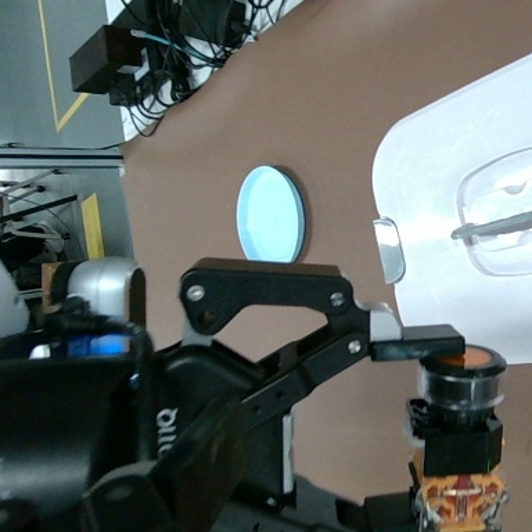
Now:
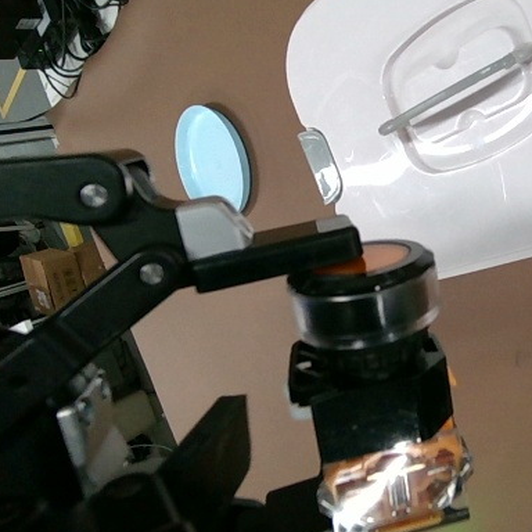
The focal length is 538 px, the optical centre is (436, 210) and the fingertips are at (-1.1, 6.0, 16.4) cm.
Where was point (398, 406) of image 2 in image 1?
[472, 449]
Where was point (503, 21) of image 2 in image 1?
out of view
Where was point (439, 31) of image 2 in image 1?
[512, 163]
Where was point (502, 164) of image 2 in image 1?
out of view
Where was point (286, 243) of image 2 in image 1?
[423, 340]
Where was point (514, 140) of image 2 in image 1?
out of view
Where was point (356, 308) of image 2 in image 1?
[458, 385]
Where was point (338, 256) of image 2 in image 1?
[451, 353]
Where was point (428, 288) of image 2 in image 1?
[500, 382]
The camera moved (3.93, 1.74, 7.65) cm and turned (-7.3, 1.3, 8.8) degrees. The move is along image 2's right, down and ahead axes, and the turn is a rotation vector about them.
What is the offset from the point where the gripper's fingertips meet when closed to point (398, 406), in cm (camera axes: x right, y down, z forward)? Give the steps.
Match in image 1: (472, 449)
Lens distortion: small
Without the rotation = (472, 449) rotated by (7.3, -1.3, -8.8) degrees = (488, 364)
Disparity in x = 488 - 398 = 90 px
Pixels from centre = 488 - 436 = 52 px
Depth = (focal length * move right - pixels from centre * move ahead) / disparity = (538 * 3.93 - 52 * 7.65) / 90 = (2114.34 - 397.8) / 90 = 1716.54 / 90 = 19.1 cm
Right of the camera = (x - centre x) * depth / focal length = (398 - 436) * 19.1 / 538 = -1.3 cm
Down from the camera = (y - centre y) * depth / focal length = (406 - 210) * 19.1 / 538 = 7.0 cm
Offset = (right, down, depth) - fingertips = (-1.3, 7.0, 19.1) - (-1.1, 6.0, 16.4) = (-0.2, 1.0, 2.7) cm
Between the fingers? no
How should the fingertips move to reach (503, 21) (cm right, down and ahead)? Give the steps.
Match in image 1: out of view, so can't triangulate
Depth ~ 32.3 cm
Right of the camera = (x - centre x) * depth / focal length = (503 - 436) * 32.3 / 538 = 4.0 cm
Down from the camera = (y - centre y) * depth / focal length = (21 - 210) * 32.3 / 538 = -11.3 cm
Offset = (right, down, depth) - fingertips = (4.0, -11.3, 32.3) - (-1.1, 6.0, 16.4) = (5.1, -17.3, 15.9) cm
Between the fingers? no
